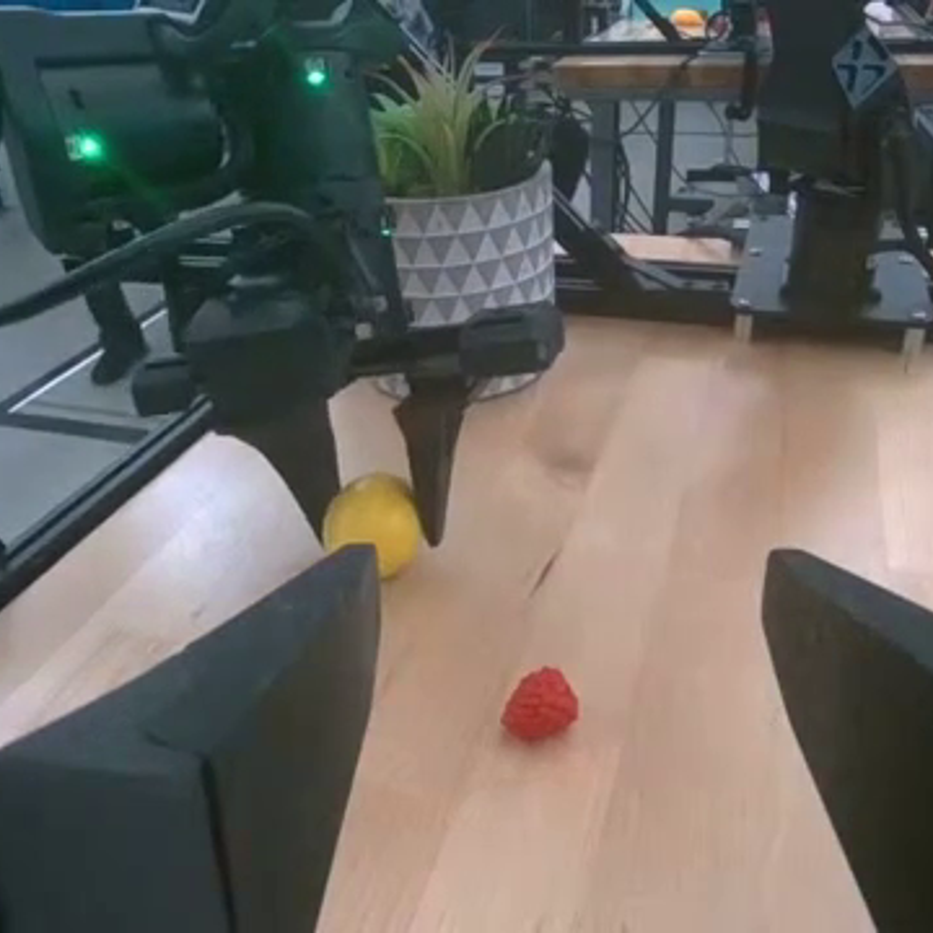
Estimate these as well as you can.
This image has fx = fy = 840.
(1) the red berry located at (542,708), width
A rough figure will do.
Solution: Around 3 centimetres
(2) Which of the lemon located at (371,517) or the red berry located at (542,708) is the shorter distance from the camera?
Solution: The red berry
